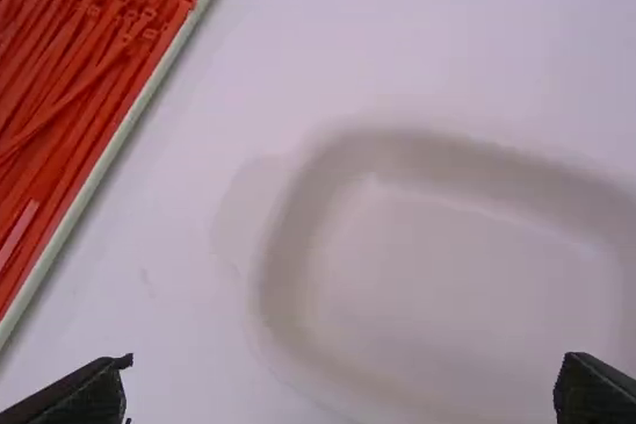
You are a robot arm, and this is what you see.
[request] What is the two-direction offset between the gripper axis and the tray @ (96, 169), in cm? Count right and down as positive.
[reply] -14.9, 2.2
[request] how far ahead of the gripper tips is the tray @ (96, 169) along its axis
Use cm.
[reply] 18.7
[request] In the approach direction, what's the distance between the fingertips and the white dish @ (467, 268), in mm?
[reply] 133
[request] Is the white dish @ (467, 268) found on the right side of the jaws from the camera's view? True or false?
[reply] true
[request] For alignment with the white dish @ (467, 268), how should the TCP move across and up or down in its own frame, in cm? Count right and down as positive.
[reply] 6.5, 5.8
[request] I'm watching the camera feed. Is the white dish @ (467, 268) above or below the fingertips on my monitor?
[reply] above
